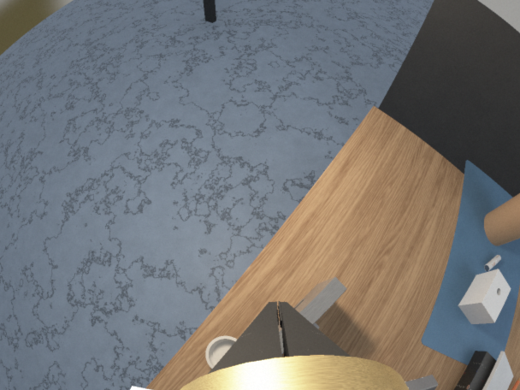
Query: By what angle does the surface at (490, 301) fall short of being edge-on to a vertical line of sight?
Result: 90°
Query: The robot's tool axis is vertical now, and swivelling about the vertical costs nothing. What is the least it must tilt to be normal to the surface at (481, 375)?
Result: 1°
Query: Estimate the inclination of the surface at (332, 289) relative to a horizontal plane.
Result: 1°
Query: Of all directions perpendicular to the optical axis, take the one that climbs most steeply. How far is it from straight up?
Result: 65°
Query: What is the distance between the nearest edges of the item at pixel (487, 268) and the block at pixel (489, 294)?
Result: 1 inch
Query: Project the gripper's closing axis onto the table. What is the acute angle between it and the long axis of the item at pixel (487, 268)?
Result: 19°
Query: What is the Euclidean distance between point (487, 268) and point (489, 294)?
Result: 4 inches
